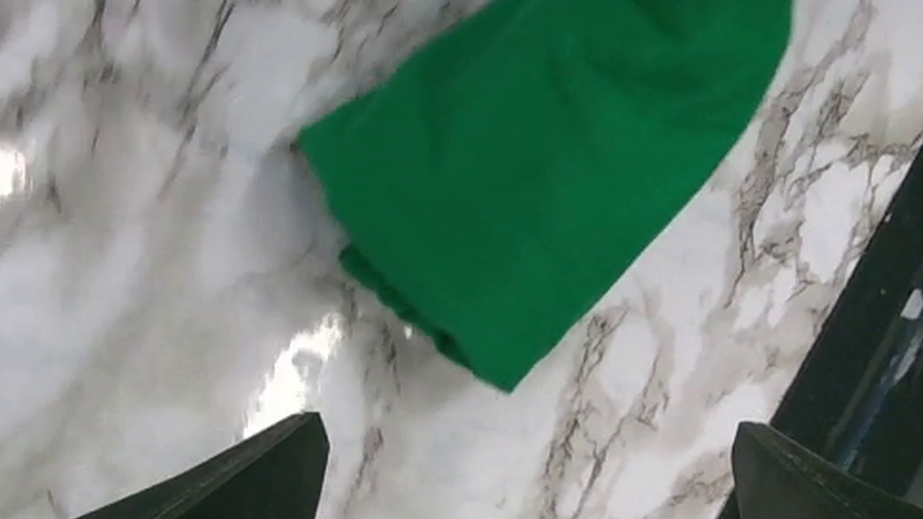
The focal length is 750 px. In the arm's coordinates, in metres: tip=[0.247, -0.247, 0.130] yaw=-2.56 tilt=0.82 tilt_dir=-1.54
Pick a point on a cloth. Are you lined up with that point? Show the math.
Cloth: pixel (521, 159)
Spot straight below the gripper: (365, 342)
Error right in the image ≈ 0.030 m
Error up in the image ≈ 0.057 m
Image right, in the arm's axes = (cos(yaw), sin(yaw)) = (cos(-2.56), sin(-2.56)) = (-0.836, -0.549)
Image up, in the arm's axes = (-sin(yaw), cos(yaw)) = (0.549, -0.836)
Move = error right × image right + error up × image up = 0.030 × (-0.836, -0.549) + 0.057 × (0.549, -0.836) = (0.006, -0.064) m
Target = tip + move = (0.247, -0.247) + (0.006, -0.064) = (0.253, -0.311) m
Length of the move = √(0.006² + (-0.064)²) = 0.064 m
Lined up (within 0.02 m)? 0.064 ≥ 0.02, so no
